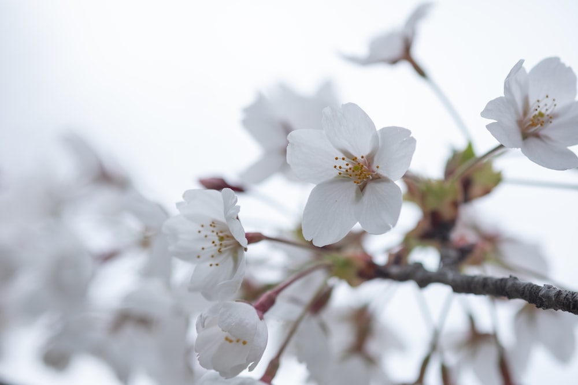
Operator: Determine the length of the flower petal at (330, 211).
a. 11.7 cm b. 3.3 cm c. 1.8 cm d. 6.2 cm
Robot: c
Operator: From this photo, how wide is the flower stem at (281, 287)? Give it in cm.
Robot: 0.2 cm
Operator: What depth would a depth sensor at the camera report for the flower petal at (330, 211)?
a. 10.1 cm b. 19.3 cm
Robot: b
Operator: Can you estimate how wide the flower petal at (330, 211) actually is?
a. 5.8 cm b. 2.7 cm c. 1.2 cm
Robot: c
